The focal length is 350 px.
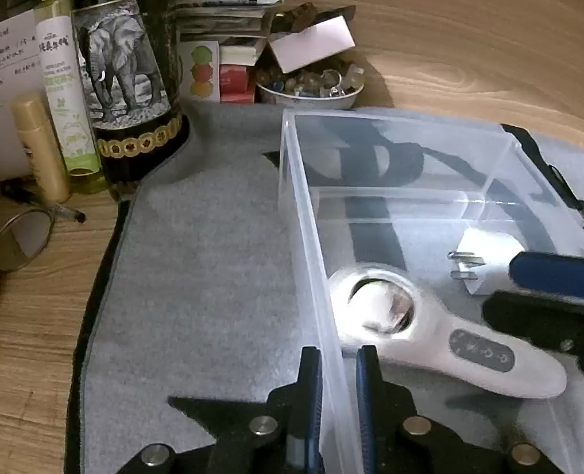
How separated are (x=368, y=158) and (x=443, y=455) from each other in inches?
7.29

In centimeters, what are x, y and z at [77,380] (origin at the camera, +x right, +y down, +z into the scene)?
(-12.3, 7.5, 15.9)

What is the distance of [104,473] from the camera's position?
12.5 cm

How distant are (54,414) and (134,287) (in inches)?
3.63

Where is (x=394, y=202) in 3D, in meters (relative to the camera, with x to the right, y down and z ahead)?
(0.074, -0.026, 0.248)

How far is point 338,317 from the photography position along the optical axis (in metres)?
0.15

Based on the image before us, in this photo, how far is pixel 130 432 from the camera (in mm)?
140

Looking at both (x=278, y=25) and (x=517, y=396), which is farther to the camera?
(x=278, y=25)

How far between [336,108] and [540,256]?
23.3 cm

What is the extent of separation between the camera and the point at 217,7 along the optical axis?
0.746ft

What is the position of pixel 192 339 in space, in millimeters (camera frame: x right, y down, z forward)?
(-53, 53, 176)

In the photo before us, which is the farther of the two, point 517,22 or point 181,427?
point 517,22

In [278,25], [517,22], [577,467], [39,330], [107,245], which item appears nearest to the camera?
[577,467]

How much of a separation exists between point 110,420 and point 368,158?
8.31 inches

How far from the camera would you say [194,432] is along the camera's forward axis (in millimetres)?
142

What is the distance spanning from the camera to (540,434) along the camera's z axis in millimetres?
137

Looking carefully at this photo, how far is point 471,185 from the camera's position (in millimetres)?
235

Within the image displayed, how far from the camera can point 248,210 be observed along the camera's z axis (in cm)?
23.9

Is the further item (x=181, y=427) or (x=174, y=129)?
(x=174, y=129)

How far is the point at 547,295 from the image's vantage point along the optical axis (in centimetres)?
12.5

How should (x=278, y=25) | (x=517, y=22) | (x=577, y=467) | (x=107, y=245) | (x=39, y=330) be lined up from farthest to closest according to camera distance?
(x=517, y=22)
(x=278, y=25)
(x=107, y=245)
(x=39, y=330)
(x=577, y=467)

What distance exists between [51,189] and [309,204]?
0.25 meters

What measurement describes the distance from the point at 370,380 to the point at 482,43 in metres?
0.42
